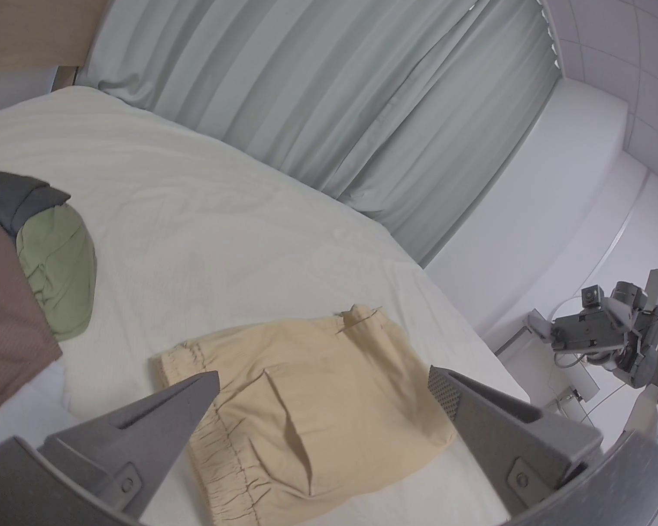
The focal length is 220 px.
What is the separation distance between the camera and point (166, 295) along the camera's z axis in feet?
0.727

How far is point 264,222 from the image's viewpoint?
51.1 centimetres

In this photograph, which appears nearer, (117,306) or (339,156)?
(117,306)

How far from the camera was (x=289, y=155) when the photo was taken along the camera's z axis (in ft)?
3.572

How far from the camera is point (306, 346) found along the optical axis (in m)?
0.241

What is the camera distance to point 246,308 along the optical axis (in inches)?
11.29

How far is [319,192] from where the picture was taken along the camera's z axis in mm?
1246

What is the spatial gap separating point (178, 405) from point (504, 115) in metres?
2.281

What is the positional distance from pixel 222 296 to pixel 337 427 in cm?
20.7

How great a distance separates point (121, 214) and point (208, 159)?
1.559ft

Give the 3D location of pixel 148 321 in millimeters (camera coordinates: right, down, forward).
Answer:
(-184, 61, 187)

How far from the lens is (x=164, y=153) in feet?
1.529

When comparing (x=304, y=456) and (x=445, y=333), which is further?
(x=445, y=333)

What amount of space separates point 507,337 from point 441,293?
1.511 metres

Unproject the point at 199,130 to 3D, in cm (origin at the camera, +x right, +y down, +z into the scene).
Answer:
(-58.3, -60.2, 83.2)

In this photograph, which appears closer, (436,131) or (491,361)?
(491,361)

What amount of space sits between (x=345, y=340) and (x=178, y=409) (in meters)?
0.298

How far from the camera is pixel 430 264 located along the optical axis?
6.969 ft

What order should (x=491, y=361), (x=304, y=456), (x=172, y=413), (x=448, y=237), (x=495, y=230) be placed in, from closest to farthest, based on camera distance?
(x=172, y=413)
(x=304, y=456)
(x=491, y=361)
(x=495, y=230)
(x=448, y=237)

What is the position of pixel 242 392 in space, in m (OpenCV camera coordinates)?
(-0.069, 0.105, 0.159)

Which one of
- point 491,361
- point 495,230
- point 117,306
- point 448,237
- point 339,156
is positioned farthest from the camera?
point 448,237

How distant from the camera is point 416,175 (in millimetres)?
1429

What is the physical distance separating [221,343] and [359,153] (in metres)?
1.275
